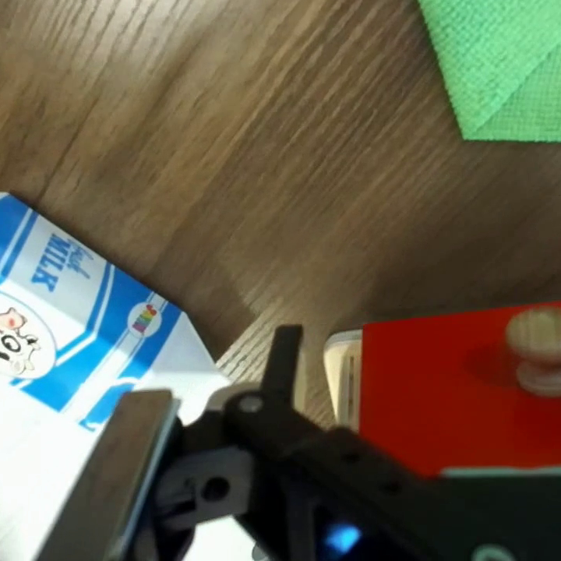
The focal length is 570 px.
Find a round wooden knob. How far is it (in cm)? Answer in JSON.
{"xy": [548, 343], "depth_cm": 15.3}
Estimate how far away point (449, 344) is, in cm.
19.0
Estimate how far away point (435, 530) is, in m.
0.073
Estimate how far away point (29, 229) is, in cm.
20.0
